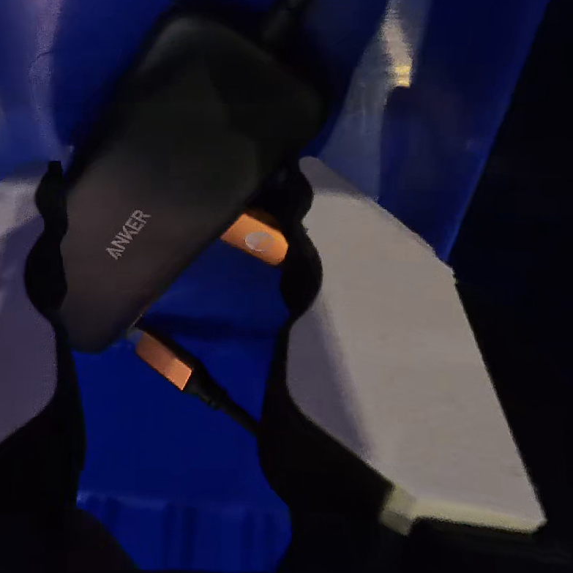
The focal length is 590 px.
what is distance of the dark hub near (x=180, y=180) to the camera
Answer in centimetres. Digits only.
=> 12.0
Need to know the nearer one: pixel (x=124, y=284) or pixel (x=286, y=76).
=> pixel (x=286, y=76)
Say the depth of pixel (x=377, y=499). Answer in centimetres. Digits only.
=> 7.0
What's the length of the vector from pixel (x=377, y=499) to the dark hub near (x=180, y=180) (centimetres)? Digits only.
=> 7.5
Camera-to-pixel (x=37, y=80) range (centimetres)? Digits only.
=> 12.1
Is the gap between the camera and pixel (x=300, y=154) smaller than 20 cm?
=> Yes
